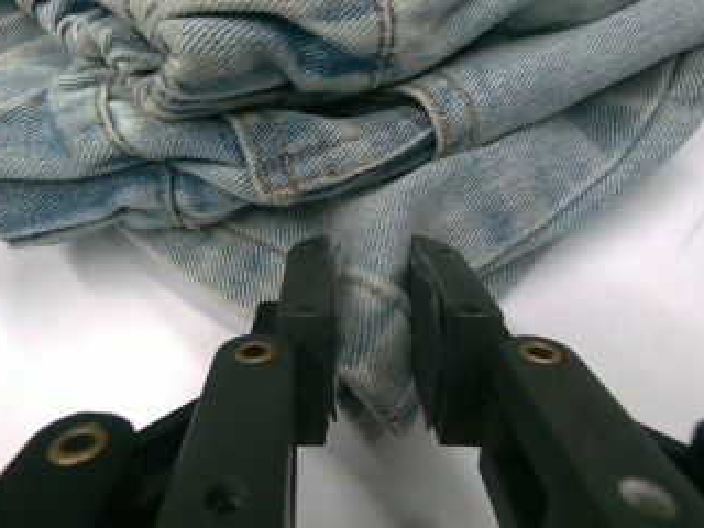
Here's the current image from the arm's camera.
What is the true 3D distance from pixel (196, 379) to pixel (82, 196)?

4.8 cm.

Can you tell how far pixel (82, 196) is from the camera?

9.7 cm.

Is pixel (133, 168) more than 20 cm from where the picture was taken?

No.

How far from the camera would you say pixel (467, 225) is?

10.0 cm.

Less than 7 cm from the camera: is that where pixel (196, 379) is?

No.

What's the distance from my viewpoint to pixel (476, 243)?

10.1 cm.

